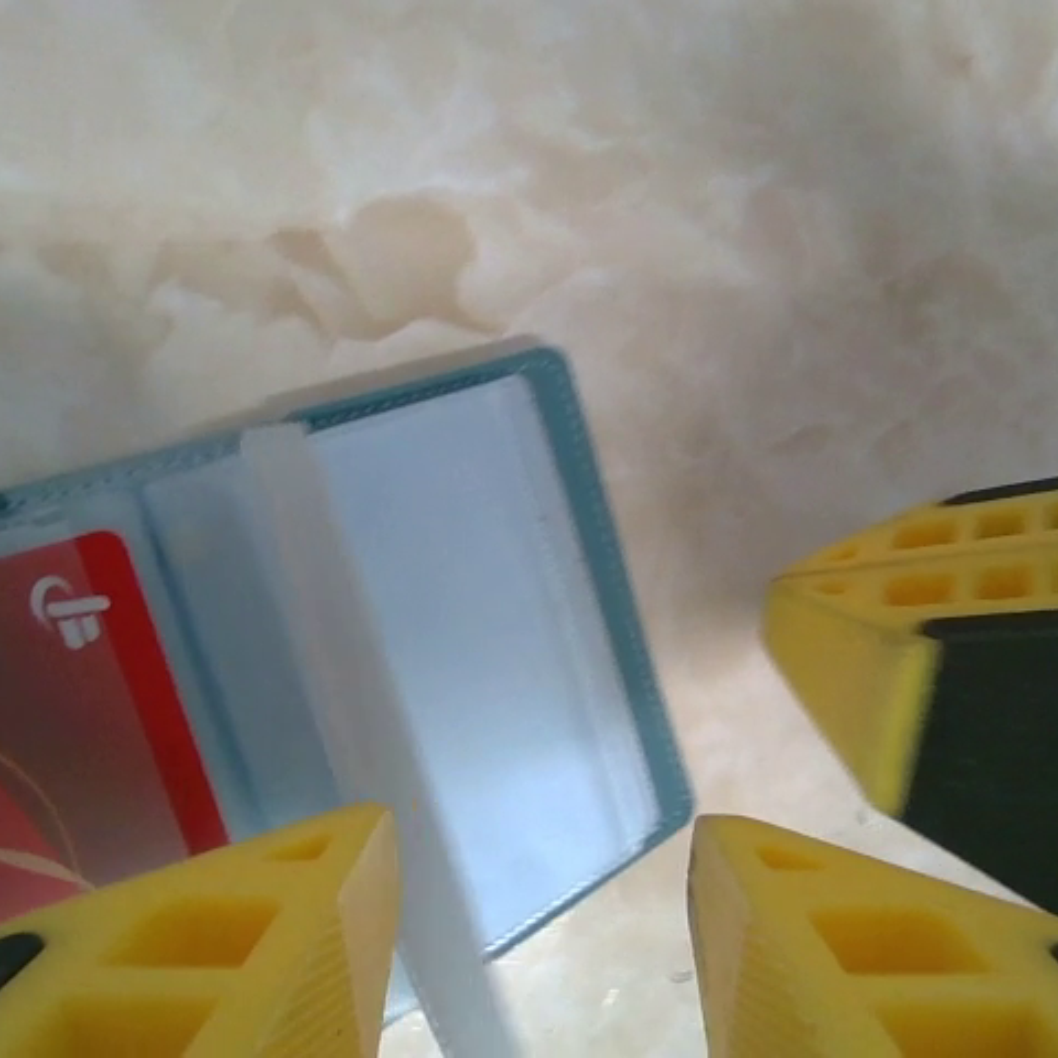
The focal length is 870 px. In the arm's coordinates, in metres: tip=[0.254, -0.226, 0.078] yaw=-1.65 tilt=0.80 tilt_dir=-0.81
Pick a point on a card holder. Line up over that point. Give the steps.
Card holder: pixel (444, 494)
Where the gripper would land: (347, 779)
Error right in the picture ≈ 0.018 m
Error up in the picture ≈ 0.049 m
Picture right, in the arm's axes = (cos(yaw), sin(yaw)) = (cos(-1.65), sin(-1.65)) = (-0.079, -0.997)
Picture up, in the arm's axes = (-sin(yaw), cos(yaw)) = (0.997, -0.079)
Move = error right × picture right + error up × picture up = 0.018 × (-0.079, -0.997) + 0.049 × (0.997, -0.079) = (0.047, -0.022) m
Goal = tip + move = (0.254, -0.226) + (0.047, -0.022) = (0.301, -0.248) m
Length of the move = √(0.047² + (-0.022)²) = 0.052 m
Already lined up (within 0.02 m)? 0.052 ≥ 0.02, so no
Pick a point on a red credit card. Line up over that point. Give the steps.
Red credit card: pixel (27, 770)
Where the gripper would land: (347, 779)
Error right in the picture ≈ -0.046 m
Error up in the picture ≈ 0.005 m
Picture right, in the arm's axes = (cos(yaw), sin(yaw)) = (cos(-1.65), sin(-1.65)) = (-0.079, -0.997)
Picture up, in the arm's axes = (-sin(yaw), cos(yaw)) = (0.997, -0.079)
Move = error right × picture right + error up × picture up = -0.046 × (-0.079, -0.997) + 0.005 × (0.997, -0.079) = (0.009, 0.045) m
Goal = tip + move = (0.254, -0.226) + (0.009, 0.045) = (0.263, -0.181) m
Length of the move = √(0.009² + 0.045²) = 0.046 m
Already lined up (within 0.02 m)? 0.046 ≥ 0.02, so no
